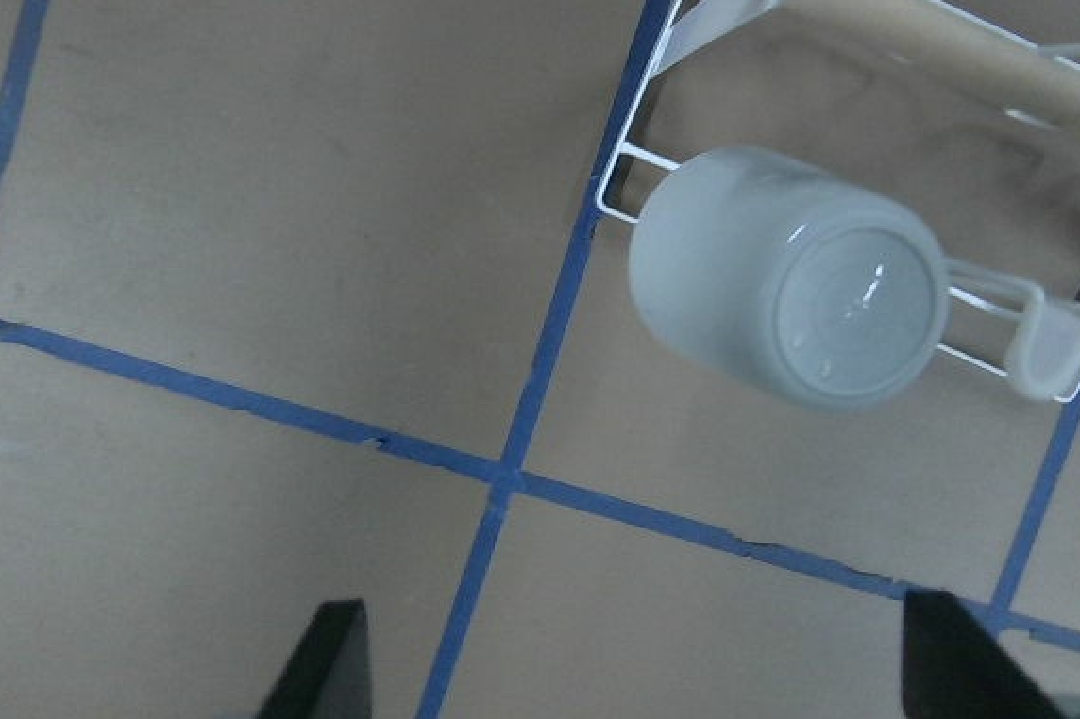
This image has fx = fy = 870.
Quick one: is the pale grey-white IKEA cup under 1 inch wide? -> Nope
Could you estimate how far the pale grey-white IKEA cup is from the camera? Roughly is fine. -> Approx. 8 inches
